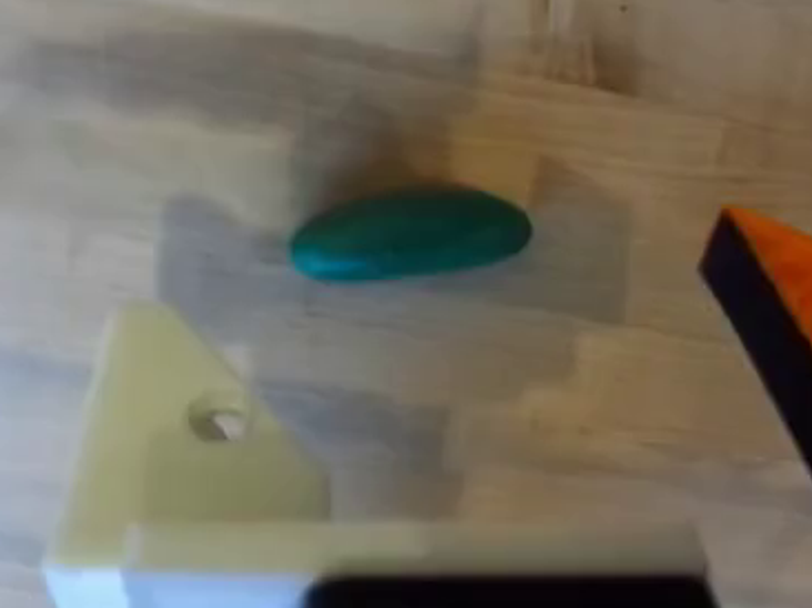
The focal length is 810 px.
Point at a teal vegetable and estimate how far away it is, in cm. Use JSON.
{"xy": [411, 236], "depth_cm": 29.1}
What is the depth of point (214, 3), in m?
0.31
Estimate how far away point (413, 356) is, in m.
0.32
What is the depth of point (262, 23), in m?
0.31
